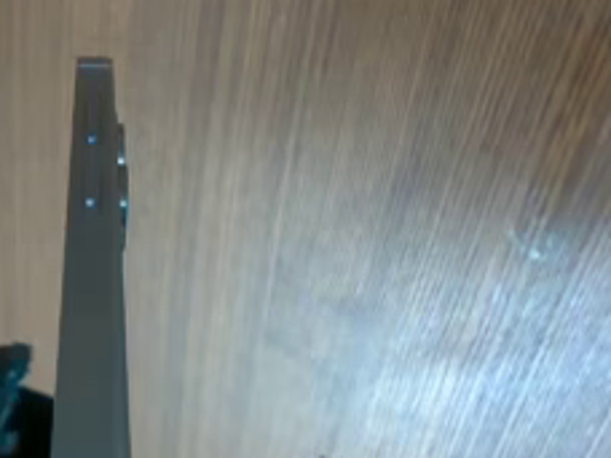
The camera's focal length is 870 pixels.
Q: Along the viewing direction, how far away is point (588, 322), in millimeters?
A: Roughly 355 millimeters from the viewpoint.
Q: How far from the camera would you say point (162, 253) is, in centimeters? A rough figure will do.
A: Point (162, 253) sits about 46 centimeters away.
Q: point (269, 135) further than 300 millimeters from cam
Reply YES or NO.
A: YES
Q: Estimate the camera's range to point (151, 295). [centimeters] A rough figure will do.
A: The depth is 48 centimeters.
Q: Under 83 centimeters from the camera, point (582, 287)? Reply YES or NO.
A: YES
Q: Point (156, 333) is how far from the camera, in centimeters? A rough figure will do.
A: 49 centimeters from the camera.
